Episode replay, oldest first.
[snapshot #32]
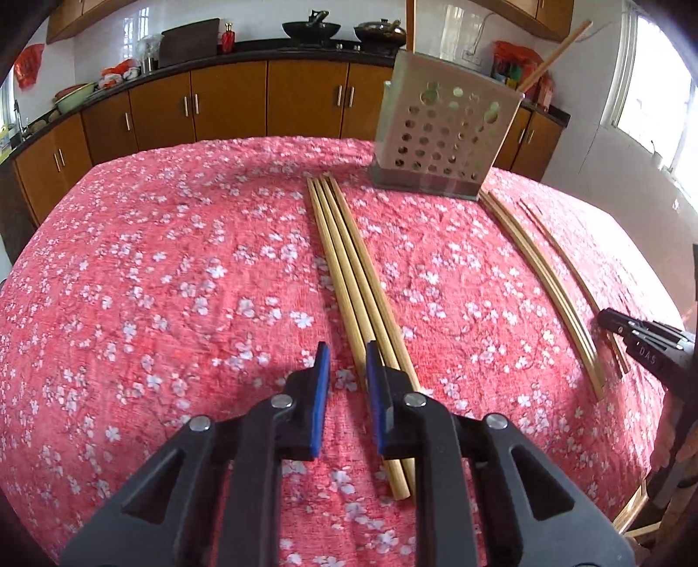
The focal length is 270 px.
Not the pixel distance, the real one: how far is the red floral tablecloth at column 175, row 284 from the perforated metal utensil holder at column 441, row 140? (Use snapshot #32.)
About 0.260 meters.
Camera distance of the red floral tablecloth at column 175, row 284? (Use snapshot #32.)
About 0.155 meters.
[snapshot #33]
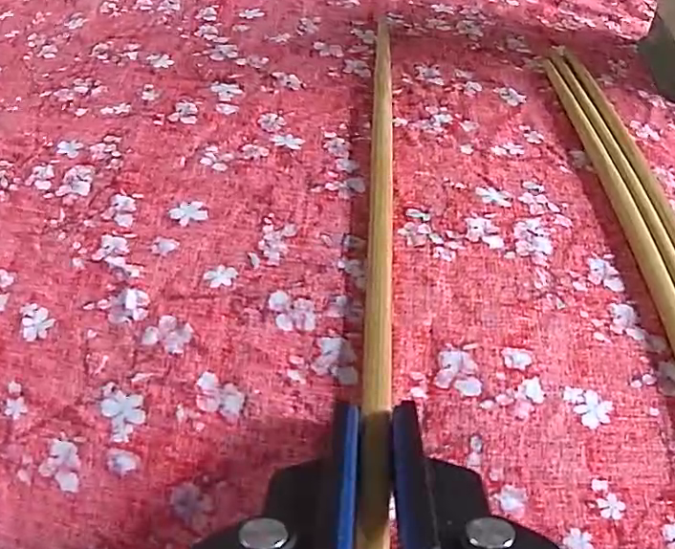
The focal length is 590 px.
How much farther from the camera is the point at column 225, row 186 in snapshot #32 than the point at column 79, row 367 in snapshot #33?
0.099 meters.
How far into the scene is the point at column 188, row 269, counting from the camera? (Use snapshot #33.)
About 0.160 meters.
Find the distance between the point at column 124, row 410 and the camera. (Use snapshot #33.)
About 0.132 meters.
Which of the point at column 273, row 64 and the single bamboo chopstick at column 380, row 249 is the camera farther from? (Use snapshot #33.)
The point at column 273, row 64.
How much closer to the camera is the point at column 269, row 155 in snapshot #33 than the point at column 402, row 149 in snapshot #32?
0.046 meters.
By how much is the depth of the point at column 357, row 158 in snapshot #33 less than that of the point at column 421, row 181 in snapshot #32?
0.071 meters.
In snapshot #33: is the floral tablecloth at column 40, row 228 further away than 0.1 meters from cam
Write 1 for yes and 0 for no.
1
